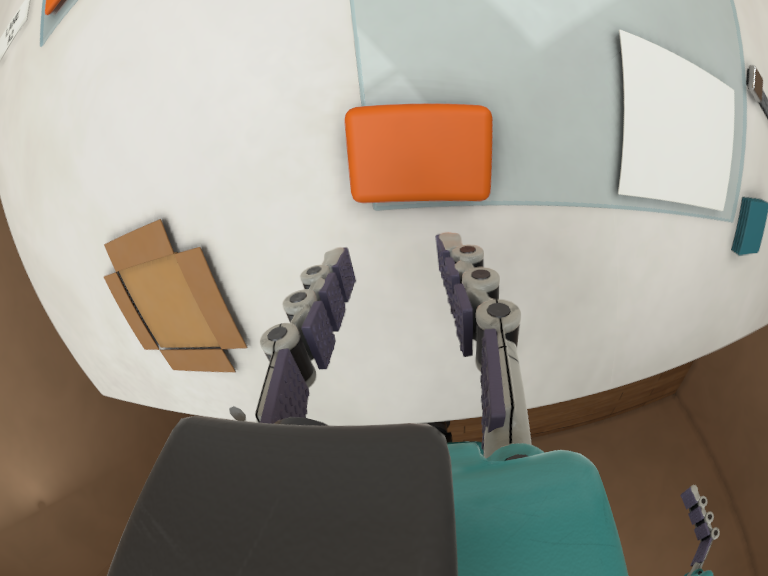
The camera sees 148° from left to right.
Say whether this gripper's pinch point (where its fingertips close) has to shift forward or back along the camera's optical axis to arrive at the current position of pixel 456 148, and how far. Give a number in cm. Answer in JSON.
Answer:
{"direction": "forward", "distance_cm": 7.8}

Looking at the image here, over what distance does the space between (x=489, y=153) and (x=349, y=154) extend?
0.400 ft

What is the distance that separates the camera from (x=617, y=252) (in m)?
0.29

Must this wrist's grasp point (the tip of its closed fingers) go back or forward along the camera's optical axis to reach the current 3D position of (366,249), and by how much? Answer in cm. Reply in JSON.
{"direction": "forward", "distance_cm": 16.5}

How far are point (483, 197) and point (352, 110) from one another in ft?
0.45

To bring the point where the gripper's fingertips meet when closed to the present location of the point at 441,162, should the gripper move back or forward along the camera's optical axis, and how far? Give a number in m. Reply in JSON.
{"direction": "forward", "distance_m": 0.086}

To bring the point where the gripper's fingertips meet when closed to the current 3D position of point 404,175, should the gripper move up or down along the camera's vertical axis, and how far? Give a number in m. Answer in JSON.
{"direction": "up", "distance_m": 0.090}

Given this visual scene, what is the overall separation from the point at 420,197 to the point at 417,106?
0.266ft

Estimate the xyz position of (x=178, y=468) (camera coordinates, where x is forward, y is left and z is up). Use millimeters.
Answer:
(21, 21, -18)

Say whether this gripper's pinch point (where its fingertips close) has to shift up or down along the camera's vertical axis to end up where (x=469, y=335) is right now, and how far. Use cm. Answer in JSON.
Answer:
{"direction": "down", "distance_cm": 2.4}

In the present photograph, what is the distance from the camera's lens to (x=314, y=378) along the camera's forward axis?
0.11 metres

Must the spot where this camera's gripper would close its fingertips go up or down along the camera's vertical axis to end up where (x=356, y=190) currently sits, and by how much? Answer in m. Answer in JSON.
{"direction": "up", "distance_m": 0.080}

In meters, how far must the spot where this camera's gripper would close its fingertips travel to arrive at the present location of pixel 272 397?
0.09

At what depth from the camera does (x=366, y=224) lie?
0.30m

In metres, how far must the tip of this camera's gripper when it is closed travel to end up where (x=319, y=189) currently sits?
0.18

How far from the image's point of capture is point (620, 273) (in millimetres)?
304

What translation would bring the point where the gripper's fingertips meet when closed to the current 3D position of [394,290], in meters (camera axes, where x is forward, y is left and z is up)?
(0.189, -0.007, -0.010)

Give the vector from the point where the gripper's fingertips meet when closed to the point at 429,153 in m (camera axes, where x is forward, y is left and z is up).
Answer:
(0.083, -0.034, 0.107)

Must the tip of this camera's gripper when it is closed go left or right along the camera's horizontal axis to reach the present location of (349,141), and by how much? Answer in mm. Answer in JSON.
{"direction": "left", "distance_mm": 34}

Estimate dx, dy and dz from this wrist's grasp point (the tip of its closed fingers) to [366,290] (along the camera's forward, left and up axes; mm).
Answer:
(191, 25, -10)
